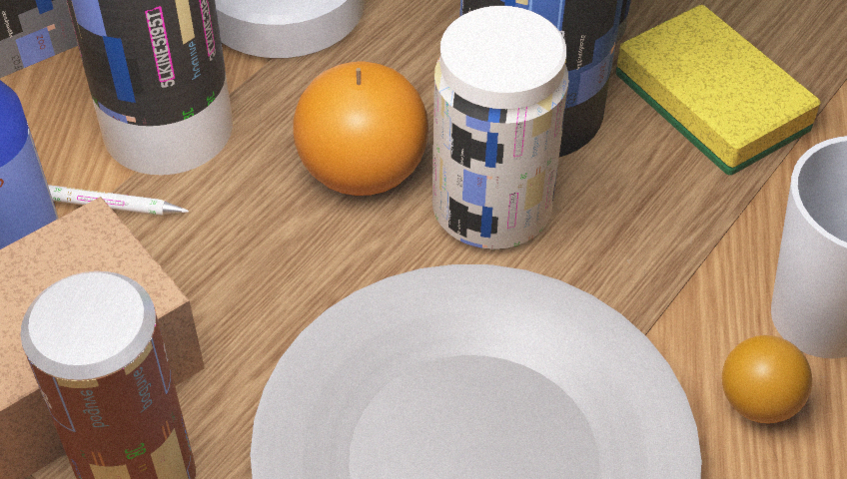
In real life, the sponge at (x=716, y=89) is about 10.6 centimeters long.
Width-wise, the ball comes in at 4.1 centimeters.
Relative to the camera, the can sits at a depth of 50.6 centimeters.
